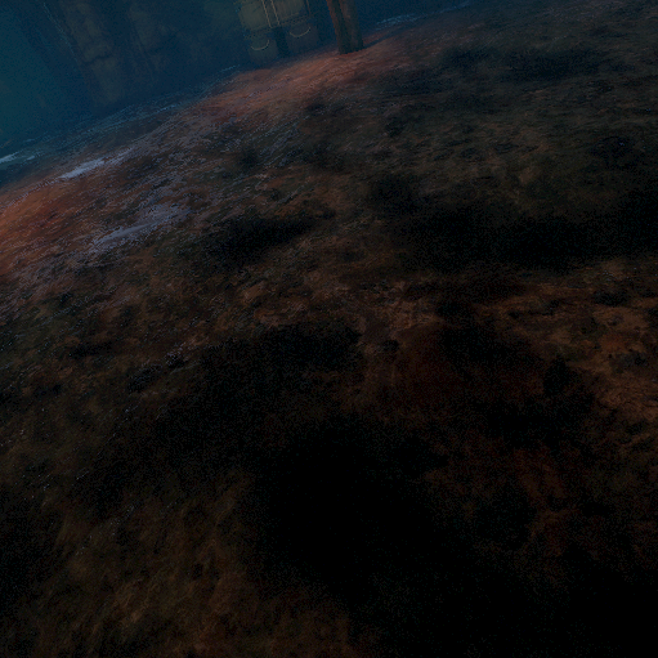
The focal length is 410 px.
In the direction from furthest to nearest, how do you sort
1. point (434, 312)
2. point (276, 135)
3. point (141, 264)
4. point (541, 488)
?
1. point (276, 135)
2. point (141, 264)
3. point (434, 312)
4. point (541, 488)

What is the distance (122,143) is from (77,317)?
7144 mm

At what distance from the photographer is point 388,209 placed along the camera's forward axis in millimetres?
3197

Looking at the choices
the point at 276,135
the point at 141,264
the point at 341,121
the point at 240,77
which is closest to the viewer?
the point at 141,264

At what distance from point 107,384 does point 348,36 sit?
379 inches

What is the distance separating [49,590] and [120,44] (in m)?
17.1

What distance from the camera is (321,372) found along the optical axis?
2061 mm

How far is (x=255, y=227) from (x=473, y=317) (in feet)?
7.53

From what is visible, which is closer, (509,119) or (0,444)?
(0,444)

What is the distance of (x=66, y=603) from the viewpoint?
155 cm

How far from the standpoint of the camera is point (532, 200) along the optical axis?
269 cm

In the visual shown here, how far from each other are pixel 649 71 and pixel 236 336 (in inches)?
174

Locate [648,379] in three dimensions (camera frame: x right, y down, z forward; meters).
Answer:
(1.09, 0.16, 1.50)

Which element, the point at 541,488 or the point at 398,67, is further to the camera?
the point at 398,67

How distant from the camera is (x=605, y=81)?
387cm

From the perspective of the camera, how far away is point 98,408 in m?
2.31

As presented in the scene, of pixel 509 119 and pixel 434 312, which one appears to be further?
pixel 509 119

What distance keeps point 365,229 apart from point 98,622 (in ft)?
8.44

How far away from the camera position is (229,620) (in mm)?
1335

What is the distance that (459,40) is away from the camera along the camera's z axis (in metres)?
6.74

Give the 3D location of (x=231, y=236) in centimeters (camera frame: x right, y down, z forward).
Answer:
(-88, -85, 360)

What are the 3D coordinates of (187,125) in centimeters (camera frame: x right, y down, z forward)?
(-274, -394, 752)

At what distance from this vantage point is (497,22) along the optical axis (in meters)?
6.90
